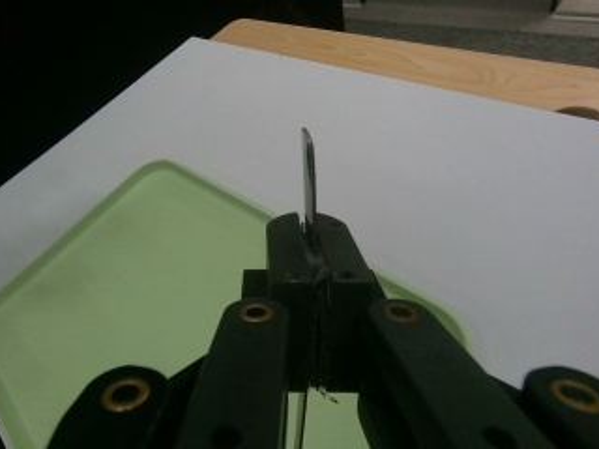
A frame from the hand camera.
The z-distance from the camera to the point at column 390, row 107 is 43 centimetres.
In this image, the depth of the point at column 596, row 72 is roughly 42 centimetres.
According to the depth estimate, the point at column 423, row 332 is 7 centimetres from the camera.
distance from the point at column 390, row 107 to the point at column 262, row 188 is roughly 16 centimetres
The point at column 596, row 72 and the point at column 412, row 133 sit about 19 centimetres from each other.
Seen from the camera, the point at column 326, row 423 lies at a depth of 26 centimetres.
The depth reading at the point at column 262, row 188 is 40 centimetres.
